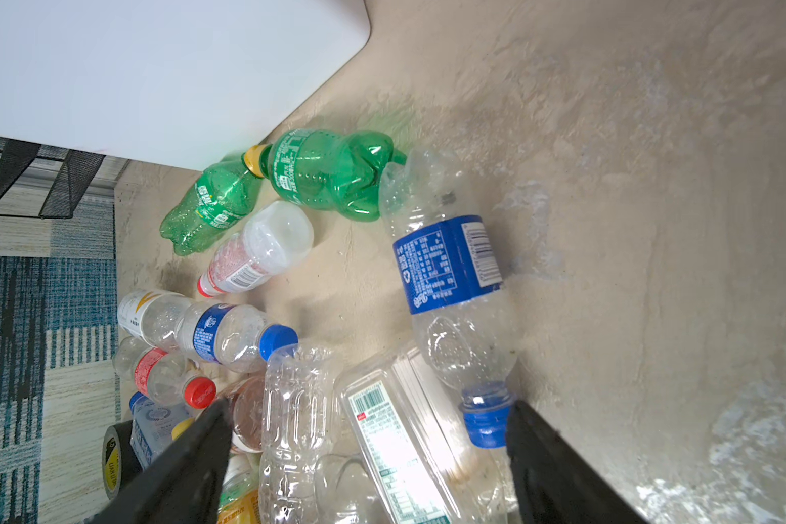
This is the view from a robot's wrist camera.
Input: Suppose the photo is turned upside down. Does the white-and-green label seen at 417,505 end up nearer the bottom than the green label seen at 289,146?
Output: No.
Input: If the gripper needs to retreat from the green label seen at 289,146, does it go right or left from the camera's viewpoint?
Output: Right.
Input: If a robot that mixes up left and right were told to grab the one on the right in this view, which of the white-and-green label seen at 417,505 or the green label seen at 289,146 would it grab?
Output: The green label.
